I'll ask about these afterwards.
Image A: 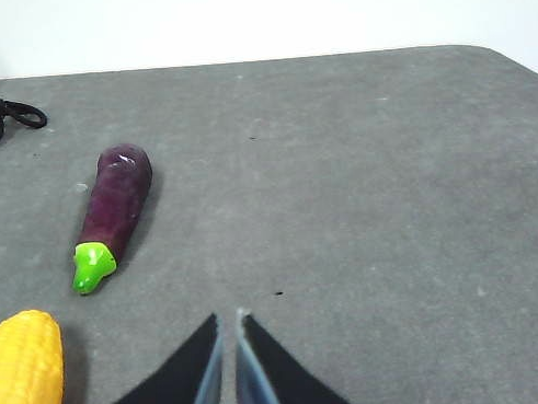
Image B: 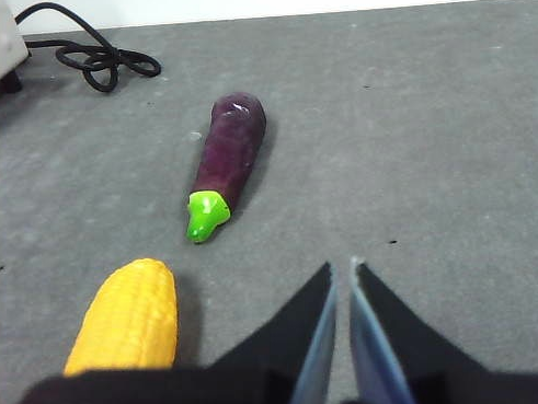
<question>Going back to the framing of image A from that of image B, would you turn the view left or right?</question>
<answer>right</answer>
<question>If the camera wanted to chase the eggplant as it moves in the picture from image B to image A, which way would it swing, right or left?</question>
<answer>left</answer>
